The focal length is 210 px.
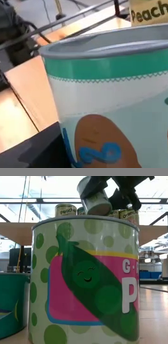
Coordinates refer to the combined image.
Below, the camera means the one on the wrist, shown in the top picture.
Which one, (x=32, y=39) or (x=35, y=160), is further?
(x=32, y=39)

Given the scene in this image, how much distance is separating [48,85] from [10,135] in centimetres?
20.5

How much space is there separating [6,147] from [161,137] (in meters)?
0.378

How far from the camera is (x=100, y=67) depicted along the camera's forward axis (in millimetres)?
51

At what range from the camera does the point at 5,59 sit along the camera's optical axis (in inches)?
19.96

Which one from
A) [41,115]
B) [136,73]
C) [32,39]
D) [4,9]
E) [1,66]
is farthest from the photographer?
[32,39]

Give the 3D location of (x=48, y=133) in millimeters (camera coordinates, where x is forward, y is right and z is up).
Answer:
(82, -13, -19)

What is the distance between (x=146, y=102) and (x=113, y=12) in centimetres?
70.8

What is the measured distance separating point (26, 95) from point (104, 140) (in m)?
0.199

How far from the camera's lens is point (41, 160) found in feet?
0.220

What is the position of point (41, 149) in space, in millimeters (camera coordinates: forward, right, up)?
(69, -13, -21)

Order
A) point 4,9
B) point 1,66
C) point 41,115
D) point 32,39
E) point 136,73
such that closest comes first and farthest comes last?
point 136,73 → point 41,115 → point 4,9 → point 1,66 → point 32,39

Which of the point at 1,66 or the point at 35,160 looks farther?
the point at 1,66

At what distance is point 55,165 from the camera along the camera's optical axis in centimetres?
7.7

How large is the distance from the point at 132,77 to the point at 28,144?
0.044m

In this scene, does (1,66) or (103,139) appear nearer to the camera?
(103,139)

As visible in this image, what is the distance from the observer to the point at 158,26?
9.4 cm

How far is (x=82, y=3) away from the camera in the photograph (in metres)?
3.163

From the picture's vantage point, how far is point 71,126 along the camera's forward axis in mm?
65

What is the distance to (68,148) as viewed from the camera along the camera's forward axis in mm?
75

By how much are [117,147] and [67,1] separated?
3.650 m

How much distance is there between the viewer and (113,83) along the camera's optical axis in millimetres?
52

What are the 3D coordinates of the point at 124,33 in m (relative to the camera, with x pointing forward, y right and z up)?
(0.102, 0.020, 0.025)
